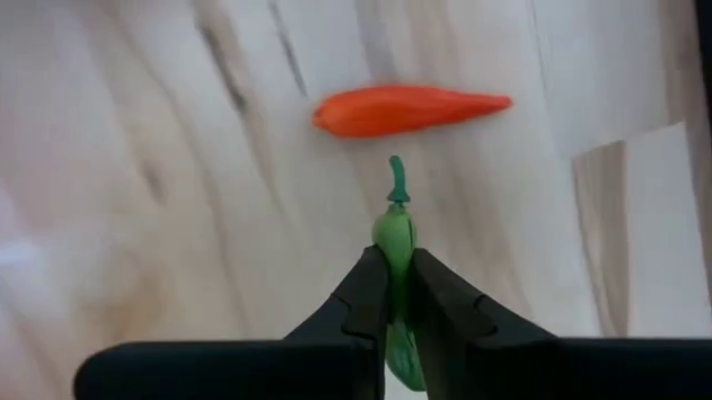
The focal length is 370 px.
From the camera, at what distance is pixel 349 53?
0.11 metres

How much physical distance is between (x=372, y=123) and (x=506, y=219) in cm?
5.7

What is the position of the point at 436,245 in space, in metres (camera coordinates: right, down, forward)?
(0.028, 0.016, 0.125)

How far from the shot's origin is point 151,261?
0.12 meters

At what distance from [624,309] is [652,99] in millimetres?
75

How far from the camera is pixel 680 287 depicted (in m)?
0.13

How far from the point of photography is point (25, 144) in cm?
11.5

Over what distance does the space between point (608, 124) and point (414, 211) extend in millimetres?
71

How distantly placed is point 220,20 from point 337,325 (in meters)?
0.10

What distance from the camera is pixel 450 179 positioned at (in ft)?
0.40

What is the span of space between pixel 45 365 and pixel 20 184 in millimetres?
64

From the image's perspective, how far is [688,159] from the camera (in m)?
0.12

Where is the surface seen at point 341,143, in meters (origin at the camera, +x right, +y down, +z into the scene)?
(-0.005, -0.018, 0.118)

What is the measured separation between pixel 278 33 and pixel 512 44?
0.07 meters

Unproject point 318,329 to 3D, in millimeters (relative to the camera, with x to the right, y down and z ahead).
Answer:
(-6, 22, 61)

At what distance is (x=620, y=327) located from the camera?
13.3 centimetres

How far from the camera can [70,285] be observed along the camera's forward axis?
0.12 meters

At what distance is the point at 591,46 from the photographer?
11.5cm
